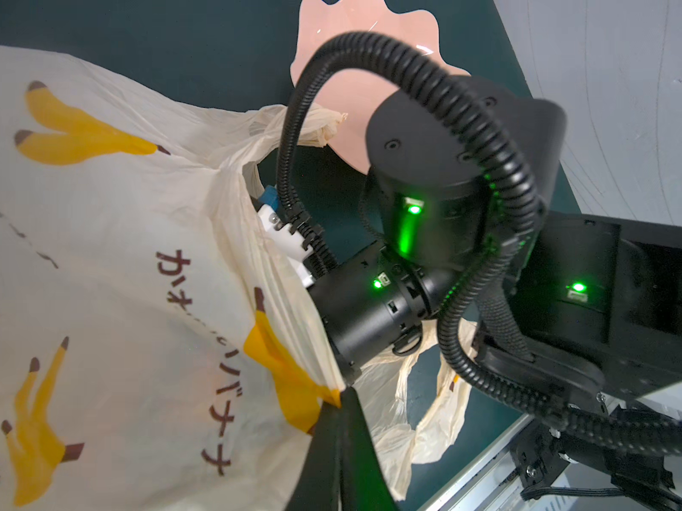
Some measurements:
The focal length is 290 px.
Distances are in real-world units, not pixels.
| spatial distance the spot at pixel column 430, row 476 to the spot at pixel column 655, row 38 | 26.6 inches |
| spatial distance the spot at pixel column 299, row 90 to the spot at pixel column 529, row 382 | 6.4 inches |
| spatial distance the spot at pixel column 603, row 179 to the spot at pixel column 568, row 184 | 2.2 inches |
